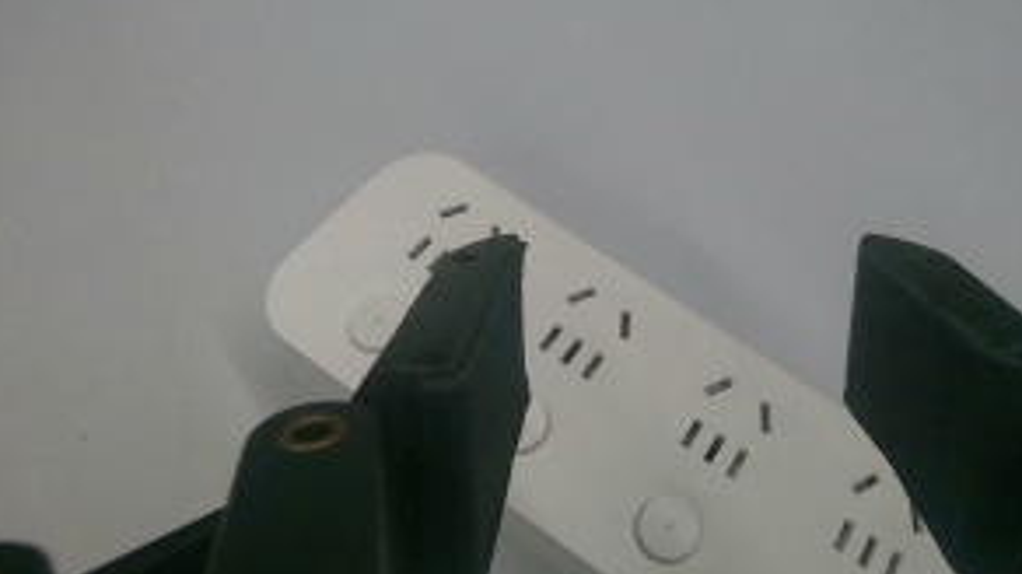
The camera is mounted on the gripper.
Centring the round button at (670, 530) horizontally in the photo means moving it to the left.
To be horizontally centred in the photo, the power strip would need to move left.
